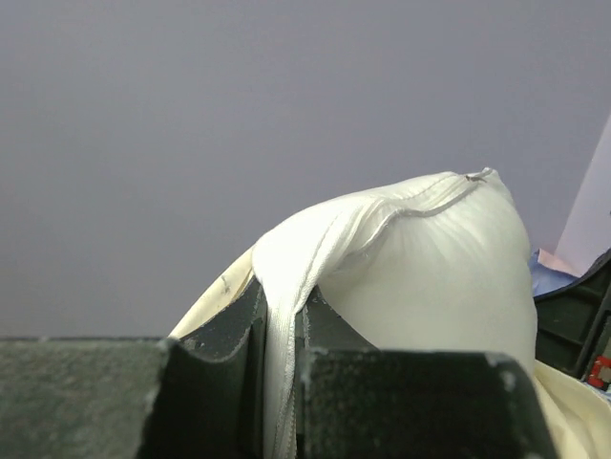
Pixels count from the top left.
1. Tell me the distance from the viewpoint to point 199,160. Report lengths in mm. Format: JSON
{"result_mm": 559}
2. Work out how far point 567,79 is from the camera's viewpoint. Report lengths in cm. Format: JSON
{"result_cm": 64.5}
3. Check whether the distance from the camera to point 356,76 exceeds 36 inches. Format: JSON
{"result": false}
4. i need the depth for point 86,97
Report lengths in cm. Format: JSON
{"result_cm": 49.0}
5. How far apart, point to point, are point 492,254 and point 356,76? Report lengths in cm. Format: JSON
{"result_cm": 43.3}
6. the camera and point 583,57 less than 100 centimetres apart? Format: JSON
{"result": true}
